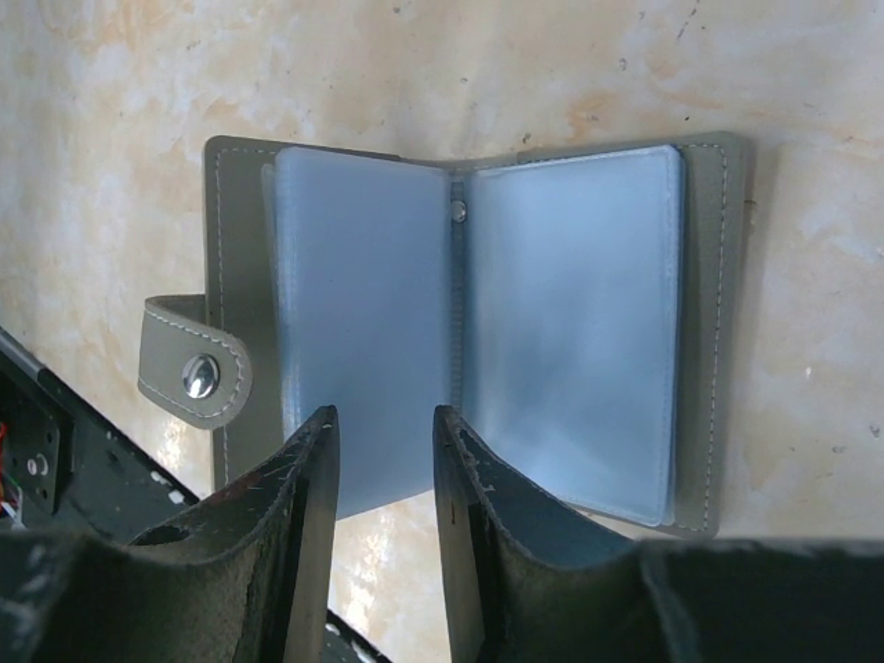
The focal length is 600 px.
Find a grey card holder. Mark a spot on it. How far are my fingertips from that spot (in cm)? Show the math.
Where the fingertips would meet: pixel (386, 418), depth ≈ 14.9 cm
Grey card holder: pixel (506, 286), depth ≈ 17.5 cm
Ahead = object depth − fingertip depth = 17.5 − 14.9 = 2.6 cm
Right of the fingertips ≈ 3.4 cm
Down from the fingertips ≈ -3.5 cm
Distance = √(ahead² + right² + down²) = √(2.6² + 3.4² + (-3.5)²) = 5.5 cm
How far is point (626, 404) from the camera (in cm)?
15.5
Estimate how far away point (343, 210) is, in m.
0.148
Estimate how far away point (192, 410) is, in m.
0.135
